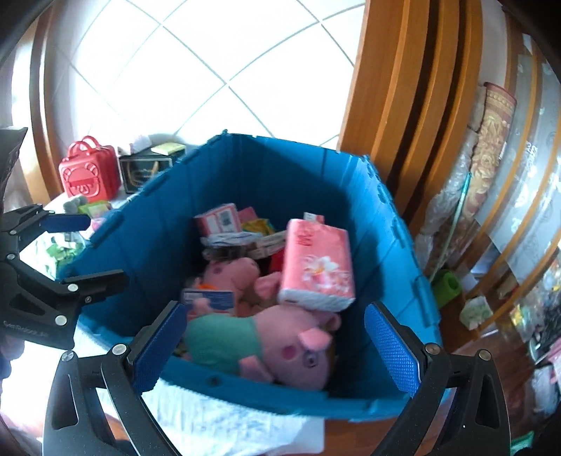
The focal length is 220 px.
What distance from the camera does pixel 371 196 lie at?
404mm

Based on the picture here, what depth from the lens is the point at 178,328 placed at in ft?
0.320

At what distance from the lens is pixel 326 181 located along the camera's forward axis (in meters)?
0.583

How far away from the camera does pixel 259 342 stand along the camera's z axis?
0.759 ft

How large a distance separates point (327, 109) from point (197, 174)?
563 mm

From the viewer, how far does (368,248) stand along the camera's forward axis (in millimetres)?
362

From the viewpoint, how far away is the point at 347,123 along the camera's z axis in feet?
2.031

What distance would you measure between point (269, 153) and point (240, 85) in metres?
0.347

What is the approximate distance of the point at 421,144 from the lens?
593 mm

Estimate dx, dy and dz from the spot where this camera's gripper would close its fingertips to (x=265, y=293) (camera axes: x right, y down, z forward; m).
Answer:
(-0.019, 0.052, 0.223)

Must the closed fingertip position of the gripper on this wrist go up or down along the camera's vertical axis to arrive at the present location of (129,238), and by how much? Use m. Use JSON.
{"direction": "up", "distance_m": 0.038}

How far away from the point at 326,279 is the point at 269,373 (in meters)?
0.134

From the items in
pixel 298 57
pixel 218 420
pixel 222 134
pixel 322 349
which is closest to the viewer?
pixel 322 349

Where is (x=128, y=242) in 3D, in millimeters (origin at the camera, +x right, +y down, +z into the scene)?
(-202, 4, 247)

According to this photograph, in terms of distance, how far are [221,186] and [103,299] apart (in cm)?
47.7

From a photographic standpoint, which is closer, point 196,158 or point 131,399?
point 131,399

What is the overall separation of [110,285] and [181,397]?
34.8cm

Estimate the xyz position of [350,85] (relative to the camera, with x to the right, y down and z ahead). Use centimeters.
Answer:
(25.1, -52.2, 56.3)

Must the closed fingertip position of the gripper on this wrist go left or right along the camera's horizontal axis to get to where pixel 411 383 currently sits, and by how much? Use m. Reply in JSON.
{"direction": "right", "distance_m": 0.050}

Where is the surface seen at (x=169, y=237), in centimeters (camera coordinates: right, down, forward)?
(-18.9, -0.4, 35.2)

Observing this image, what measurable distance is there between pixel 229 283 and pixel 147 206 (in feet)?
0.601

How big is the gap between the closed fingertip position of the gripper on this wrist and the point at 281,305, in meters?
0.149

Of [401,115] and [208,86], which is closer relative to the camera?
[401,115]

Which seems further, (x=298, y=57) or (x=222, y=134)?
(x=298, y=57)

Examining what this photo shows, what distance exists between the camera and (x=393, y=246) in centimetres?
27.8

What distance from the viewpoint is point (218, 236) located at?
0.391 m

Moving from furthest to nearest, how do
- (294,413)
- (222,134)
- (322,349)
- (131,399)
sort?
(222,134), (322,349), (294,413), (131,399)
